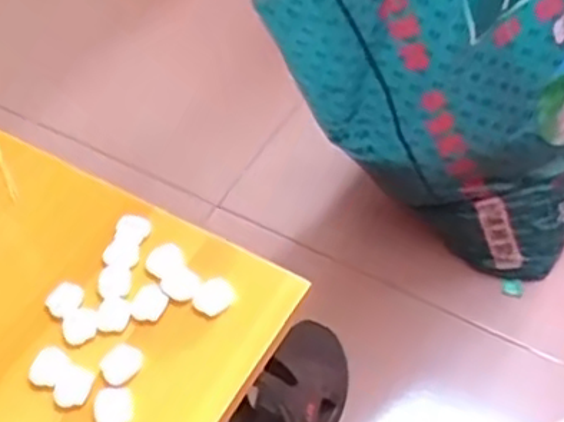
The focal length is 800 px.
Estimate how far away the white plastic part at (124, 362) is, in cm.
46.1
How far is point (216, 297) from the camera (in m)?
0.478
